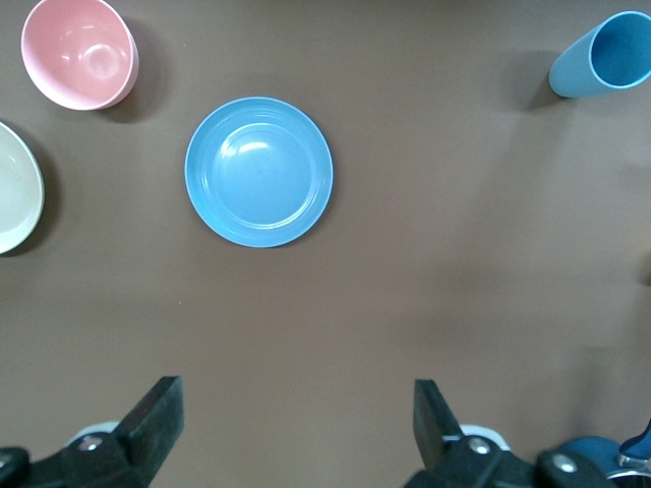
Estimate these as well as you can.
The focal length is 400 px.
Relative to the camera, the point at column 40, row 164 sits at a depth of fifty-five centimetres.
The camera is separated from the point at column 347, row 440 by sixty-two centimetres.
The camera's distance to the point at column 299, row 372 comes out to sixty centimetres.
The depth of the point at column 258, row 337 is fifty-nine centimetres.
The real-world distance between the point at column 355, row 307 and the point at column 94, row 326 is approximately forty centimetres.
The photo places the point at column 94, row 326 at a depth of fifty-nine centimetres.
